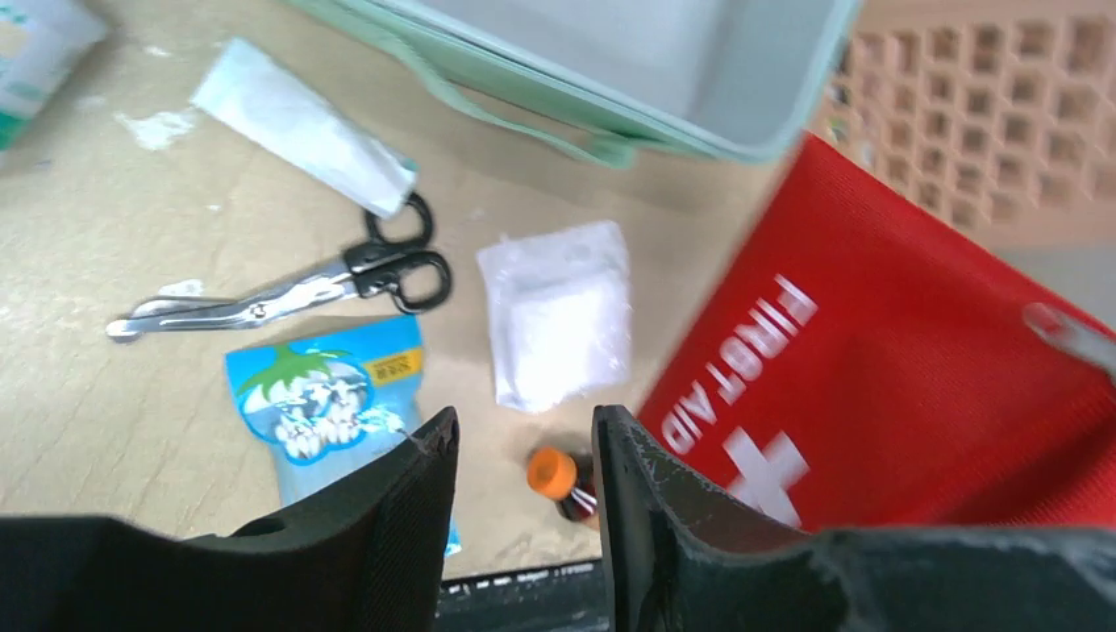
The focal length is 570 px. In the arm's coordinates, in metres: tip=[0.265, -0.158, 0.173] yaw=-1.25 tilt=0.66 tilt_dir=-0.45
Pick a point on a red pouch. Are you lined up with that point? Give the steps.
Red pouch: pixel (885, 391)
Where the gripper would land if it went straight down: (393, 267)
Gap right in the picture ≈ 0.094 m
Gap up in the picture ≈ 0.000 m
Picture right, in the arm's axes = (cos(yaw), sin(yaw)) = (cos(-1.25), sin(-1.25)) = (0.315, -0.949)
Picture up, in the arm's axes = (-sin(yaw), cos(yaw)) = (0.949, 0.315)
Move = gap right × picture right + gap up × picture up = 0.094 × (0.315, -0.949) + 0.000 × (0.949, 0.315) = (0.030, -0.089) m
Goal = tip + move = (0.265, -0.158) + (0.030, -0.089) = (0.295, -0.247) m
Length of the move = √(0.030² + (-0.089)²) = 0.094 m
Lined up (within 0.02 m)? 0.094 ≥ 0.02, so no
